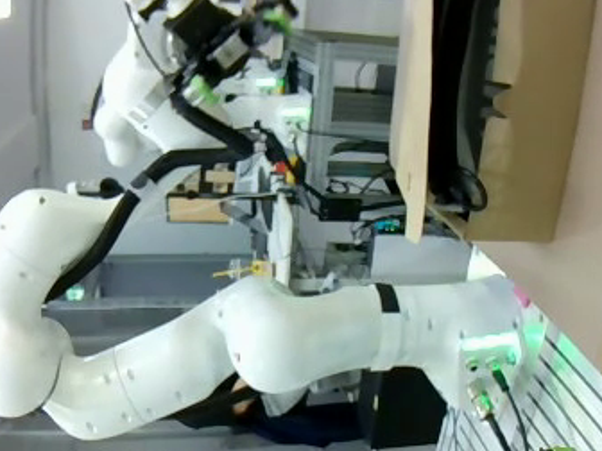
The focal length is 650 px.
**Quick one: depth of point (171, 253)? Roughly is fine.**
5.2 m

**How far from the camera would you say point (215, 319) is? Roughly is fine.**
0.8 m

**Of point (402, 416) and point (6, 142), which lies nearer to the camera?**
Point (402, 416)

**Point (369, 77) — depth? Roughly is fine.**
3.0 m

**Between point (369, 77) and point (402, 416), how far is it? Roughly is fine.**
1.6 m

**Find the distance between point (257, 364) and the camera. Roughly is fine.**
0.8 m

**Find the depth of point (292, 373). Roughly is fine.**
0.8 m

